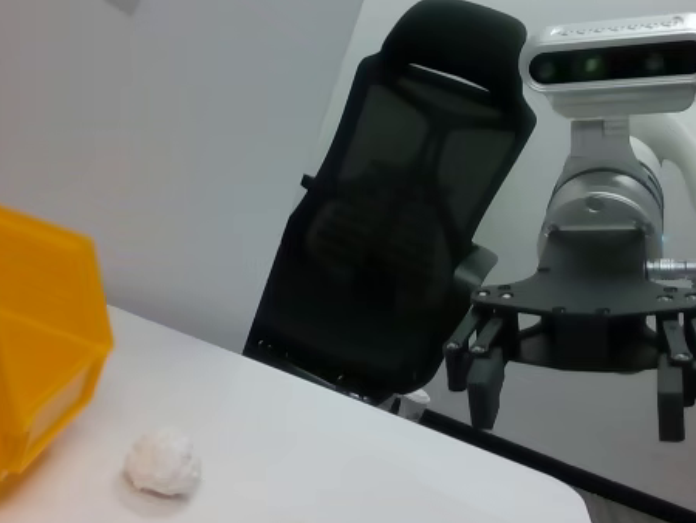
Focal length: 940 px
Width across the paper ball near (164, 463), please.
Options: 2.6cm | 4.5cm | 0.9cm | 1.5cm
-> 4.5cm
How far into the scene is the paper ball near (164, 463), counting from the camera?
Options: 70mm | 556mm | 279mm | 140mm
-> 556mm
